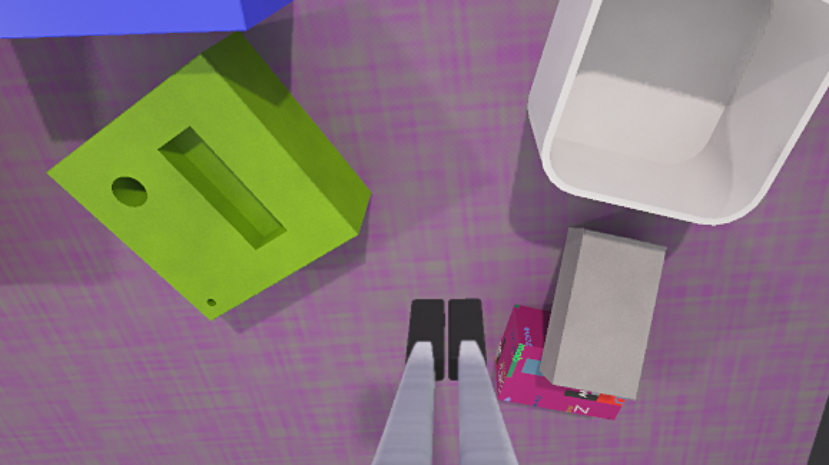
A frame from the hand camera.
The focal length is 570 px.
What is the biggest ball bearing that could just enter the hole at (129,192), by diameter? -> 1.5 cm
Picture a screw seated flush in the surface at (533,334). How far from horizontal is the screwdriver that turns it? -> 0 degrees
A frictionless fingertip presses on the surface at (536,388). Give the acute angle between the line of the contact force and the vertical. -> 0 degrees
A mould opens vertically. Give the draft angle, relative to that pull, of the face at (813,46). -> 0 degrees
